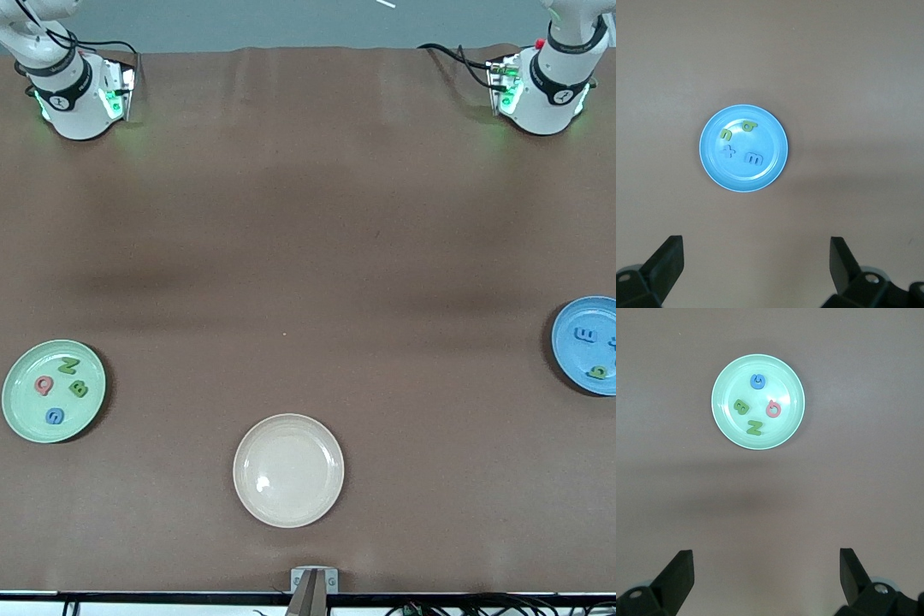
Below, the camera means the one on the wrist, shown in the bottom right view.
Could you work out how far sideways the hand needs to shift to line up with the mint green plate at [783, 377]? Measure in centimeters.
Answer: 1.6 cm right
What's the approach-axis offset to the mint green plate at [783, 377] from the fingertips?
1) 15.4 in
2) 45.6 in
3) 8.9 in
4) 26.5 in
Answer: 1
